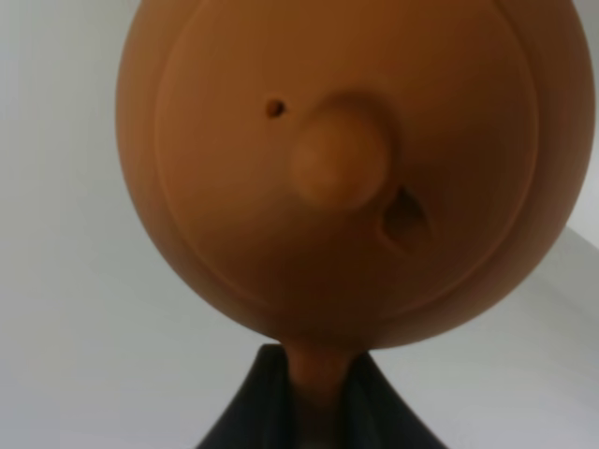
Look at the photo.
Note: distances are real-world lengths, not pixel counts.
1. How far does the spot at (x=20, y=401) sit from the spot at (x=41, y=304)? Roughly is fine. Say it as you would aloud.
fifty-six millimetres
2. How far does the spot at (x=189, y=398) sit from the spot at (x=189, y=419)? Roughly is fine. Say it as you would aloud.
eleven millimetres
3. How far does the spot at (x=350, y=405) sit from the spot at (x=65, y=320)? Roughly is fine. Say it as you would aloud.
two hundred fifty-four millimetres
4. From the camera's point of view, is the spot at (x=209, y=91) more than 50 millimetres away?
yes
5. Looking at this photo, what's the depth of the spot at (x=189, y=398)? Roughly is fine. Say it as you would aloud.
three hundred seven millimetres
